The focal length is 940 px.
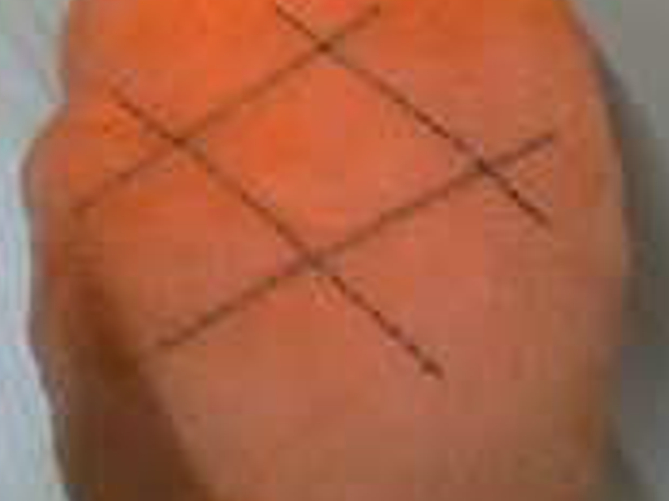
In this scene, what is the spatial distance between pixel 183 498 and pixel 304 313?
0.074ft

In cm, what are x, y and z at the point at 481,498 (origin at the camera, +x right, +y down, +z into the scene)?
(1.5, 2.5, 9.7)

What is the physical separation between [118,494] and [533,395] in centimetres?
4.5

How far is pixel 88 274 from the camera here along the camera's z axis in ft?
0.34

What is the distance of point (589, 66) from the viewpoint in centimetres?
12.0

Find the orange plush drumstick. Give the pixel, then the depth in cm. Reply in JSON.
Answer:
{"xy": [330, 261], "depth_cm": 10.1}

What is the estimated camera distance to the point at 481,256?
102 mm

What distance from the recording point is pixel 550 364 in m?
0.10

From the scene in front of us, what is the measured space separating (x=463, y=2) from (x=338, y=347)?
0.04 meters

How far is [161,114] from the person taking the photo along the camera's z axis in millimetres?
108

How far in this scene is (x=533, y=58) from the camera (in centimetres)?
11.3

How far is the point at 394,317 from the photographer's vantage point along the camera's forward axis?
0.10 meters

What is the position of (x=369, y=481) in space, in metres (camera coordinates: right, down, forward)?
(0.003, 0.023, 0.096)

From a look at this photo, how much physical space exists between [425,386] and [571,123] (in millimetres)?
37

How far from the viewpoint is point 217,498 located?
3.81 inches
